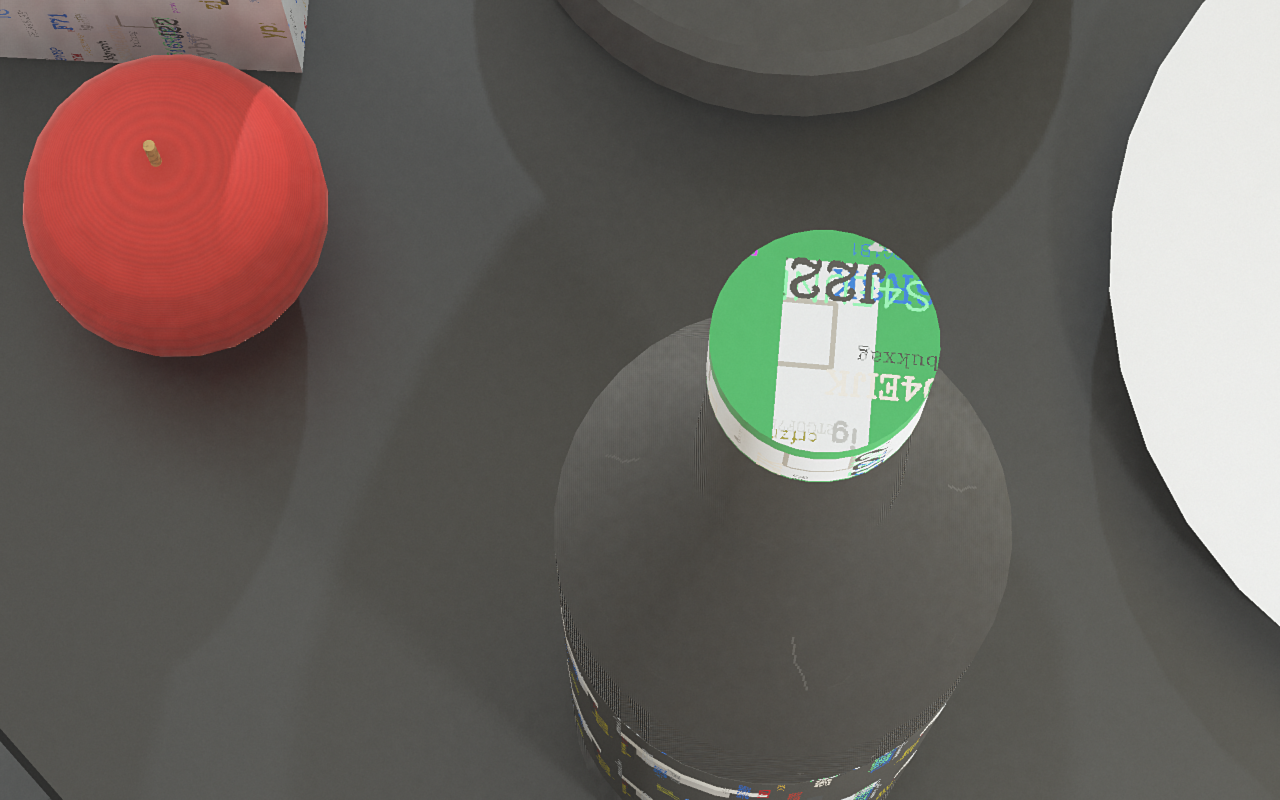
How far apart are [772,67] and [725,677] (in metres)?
0.240

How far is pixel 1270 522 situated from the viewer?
68.9cm

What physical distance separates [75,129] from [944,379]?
236 mm

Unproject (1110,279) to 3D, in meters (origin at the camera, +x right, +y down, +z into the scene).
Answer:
(0.106, -0.027, 0.697)

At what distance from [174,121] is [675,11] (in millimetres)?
116

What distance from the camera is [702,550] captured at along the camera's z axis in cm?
46.9

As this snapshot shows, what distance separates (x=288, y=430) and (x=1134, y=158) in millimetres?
202

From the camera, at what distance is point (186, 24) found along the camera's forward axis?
0.704m

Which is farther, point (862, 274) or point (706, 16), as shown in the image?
point (706, 16)

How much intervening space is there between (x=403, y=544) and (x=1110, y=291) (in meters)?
0.169

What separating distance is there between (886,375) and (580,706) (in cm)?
21.7

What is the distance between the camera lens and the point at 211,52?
721 millimetres

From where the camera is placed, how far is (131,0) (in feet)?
2.269

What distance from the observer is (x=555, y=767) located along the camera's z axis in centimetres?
69.1

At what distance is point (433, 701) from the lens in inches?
27.33

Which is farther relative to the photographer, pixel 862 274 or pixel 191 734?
pixel 191 734

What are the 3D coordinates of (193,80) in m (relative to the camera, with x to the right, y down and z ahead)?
(-0.097, -0.069, 0.671)

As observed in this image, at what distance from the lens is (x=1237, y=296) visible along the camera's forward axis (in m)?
0.708

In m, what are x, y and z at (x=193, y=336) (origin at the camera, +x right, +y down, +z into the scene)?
(-0.097, -0.014, 0.676)

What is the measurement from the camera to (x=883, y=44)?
0.697m
